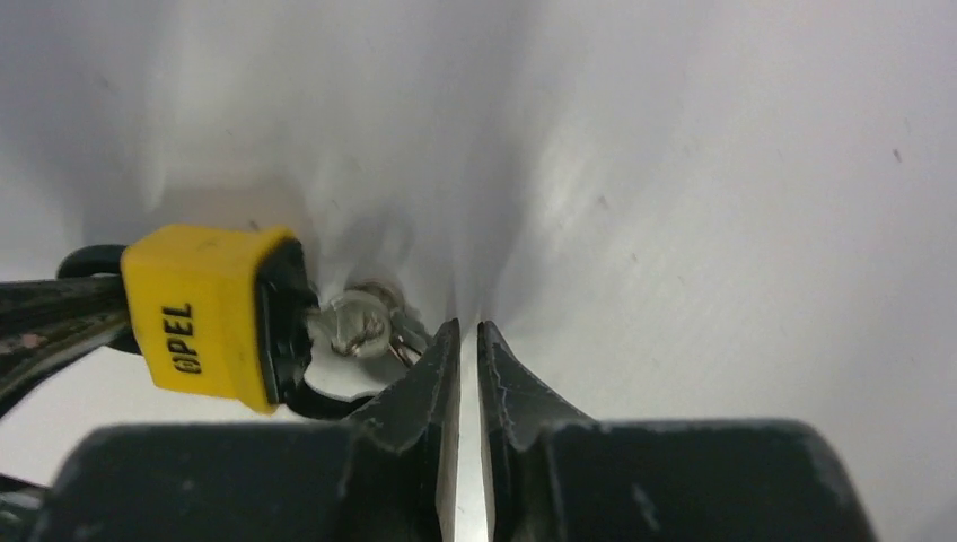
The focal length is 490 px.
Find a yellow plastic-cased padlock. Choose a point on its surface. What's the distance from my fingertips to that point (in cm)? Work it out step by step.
Where the fingertips would meet: at (470, 328), depth ~ 15.0 cm
Yellow plastic-cased padlock: at (220, 296), depth ~ 12.1 cm
Forward = object depth - fingertip depth = 12.1 - 15.0 = -2.9 cm
Right of the fingertips ~ -6.2 cm
Down from the fingertips ~ -1.1 cm
Straight-line distance = sqrt(forward**2 + right**2 + down**2) = sqrt((-2.9)**2 + (-6.2)**2 + (-1.1)**2) = 6.9 cm
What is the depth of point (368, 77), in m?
0.126
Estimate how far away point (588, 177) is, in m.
0.137
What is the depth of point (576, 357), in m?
0.158
